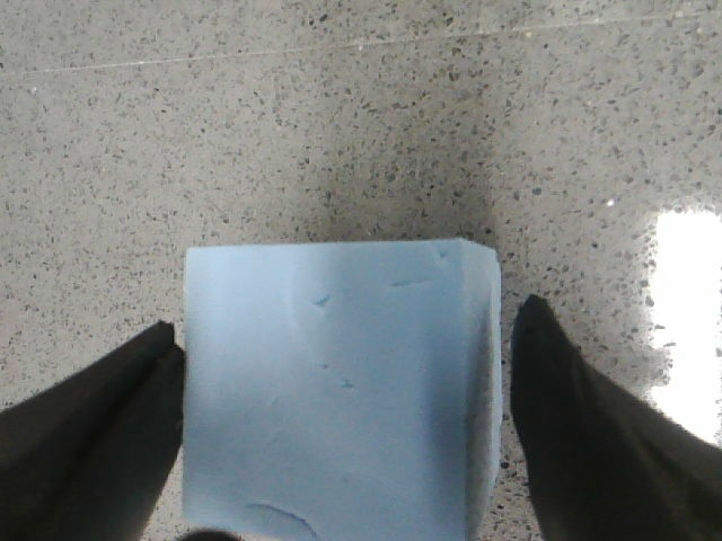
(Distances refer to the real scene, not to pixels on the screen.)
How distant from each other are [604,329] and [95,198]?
0.783ft

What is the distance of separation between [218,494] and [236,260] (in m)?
0.047

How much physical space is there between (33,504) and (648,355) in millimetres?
187

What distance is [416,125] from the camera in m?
0.223

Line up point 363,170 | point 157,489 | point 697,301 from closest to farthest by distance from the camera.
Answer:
point 157,489 < point 697,301 < point 363,170

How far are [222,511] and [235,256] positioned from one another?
0.167 ft

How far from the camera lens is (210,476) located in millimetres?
112

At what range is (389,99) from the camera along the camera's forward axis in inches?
8.96

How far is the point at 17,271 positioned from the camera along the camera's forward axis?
29.3cm

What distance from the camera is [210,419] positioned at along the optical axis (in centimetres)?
11.3

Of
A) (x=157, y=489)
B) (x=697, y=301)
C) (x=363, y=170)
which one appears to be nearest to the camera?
(x=157, y=489)

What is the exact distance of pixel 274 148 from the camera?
0.803ft

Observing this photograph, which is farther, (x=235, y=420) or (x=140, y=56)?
(x=140, y=56)

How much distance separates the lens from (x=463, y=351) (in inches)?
3.87

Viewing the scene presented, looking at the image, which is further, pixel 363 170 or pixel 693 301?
pixel 363 170

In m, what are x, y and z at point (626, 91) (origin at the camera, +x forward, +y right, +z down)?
(0.198, 0.094, -0.055)

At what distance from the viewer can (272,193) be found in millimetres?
244

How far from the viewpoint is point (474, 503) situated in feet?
0.346

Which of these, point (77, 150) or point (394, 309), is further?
point (77, 150)

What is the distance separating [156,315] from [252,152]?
0.089 m

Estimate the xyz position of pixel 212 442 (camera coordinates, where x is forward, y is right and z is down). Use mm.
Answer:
(113, -30, 40)

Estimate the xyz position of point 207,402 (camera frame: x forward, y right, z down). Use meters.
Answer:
(0.113, -0.032, 0.032)

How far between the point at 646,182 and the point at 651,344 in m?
0.056
